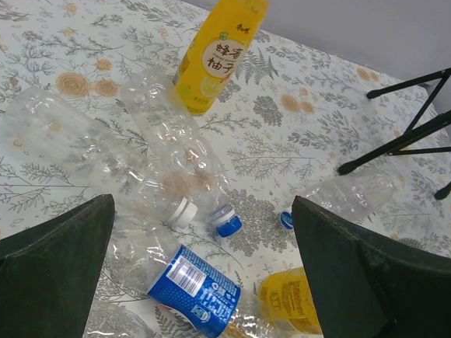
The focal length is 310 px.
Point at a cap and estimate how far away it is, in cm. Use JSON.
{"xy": [232, 226], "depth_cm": 35.4}
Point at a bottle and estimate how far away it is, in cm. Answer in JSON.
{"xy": [220, 45], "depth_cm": 33.8}
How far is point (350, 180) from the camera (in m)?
0.499
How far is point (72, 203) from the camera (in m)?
0.323
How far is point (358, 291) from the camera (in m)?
0.086
